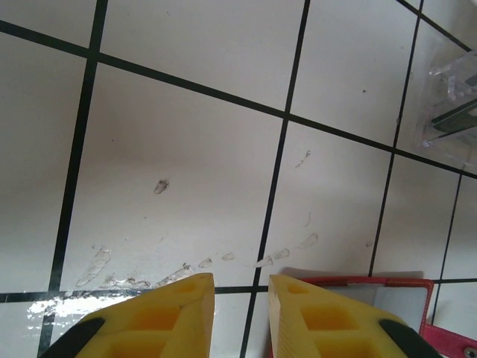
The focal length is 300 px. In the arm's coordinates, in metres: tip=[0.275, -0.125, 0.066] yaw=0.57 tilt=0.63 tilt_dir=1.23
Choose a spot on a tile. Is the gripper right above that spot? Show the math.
Tile: at (42, 77)
Spot straight below the gripper: (181, 241)
Gap right in the picture ≈ -0.054 m
Gap up in the picture ≈ 0.071 m
Picture right, in the arm's axes = (cos(yaw), sin(yaw)) = (cos(0.57), sin(0.57)) = (0.842, 0.540)
Picture up, in the arm's axes = (-sin(yaw), cos(yaw)) = (-0.540, 0.842)
Move = gap right * picture right + gap up * picture up = -0.054 * (0.842, 0.540) + 0.071 * (-0.540, 0.842) = (-0.084, 0.031) m
Target = tip + move = (0.275, -0.125) + (-0.084, 0.031) = (0.191, -0.094) m
Length of the move = sqrt((-0.084)^2 + 0.031^2) = 0.090 m
Lined up (within 0.02 m)? 0.090 >= 0.02, so no
